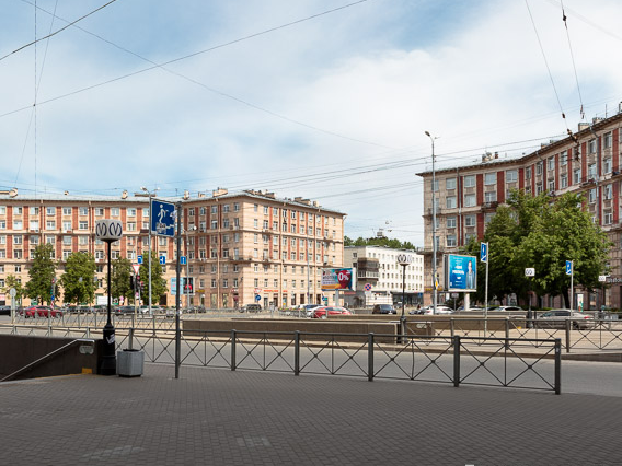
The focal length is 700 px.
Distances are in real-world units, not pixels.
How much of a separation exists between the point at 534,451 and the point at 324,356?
10.3 meters

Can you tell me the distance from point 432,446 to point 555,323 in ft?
65.5

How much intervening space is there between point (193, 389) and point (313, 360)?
5.57 m

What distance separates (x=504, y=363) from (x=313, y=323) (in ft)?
39.7

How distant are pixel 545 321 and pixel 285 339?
10.8m

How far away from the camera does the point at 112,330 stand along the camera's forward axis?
567 inches

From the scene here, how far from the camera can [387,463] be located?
271 inches

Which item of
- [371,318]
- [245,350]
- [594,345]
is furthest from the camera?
[371,318]

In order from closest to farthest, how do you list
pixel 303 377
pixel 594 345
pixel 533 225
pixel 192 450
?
pixel 192 450 → pixel 303 377 → pixel 594 345 → pixel 533 225

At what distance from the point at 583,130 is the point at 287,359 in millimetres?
62052

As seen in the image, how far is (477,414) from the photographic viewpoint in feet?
32.9

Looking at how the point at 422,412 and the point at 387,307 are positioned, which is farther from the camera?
the point at 387,307

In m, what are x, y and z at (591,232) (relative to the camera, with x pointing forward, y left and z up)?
(56.71, -22.70, 0.04)

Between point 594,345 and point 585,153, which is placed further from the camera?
point 585,153

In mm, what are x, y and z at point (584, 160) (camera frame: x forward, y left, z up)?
(70268, -27354, 7288)

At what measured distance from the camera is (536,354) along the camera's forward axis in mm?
16912

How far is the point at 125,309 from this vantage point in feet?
233

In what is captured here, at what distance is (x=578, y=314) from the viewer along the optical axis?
36972 mm

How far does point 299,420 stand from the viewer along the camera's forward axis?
9.19 meters

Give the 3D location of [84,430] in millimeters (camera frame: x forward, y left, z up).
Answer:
(8469, 2764, -2416)

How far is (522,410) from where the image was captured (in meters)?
10.4

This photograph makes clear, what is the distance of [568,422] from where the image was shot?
30.5 feet

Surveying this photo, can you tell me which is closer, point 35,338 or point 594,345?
point 35,338
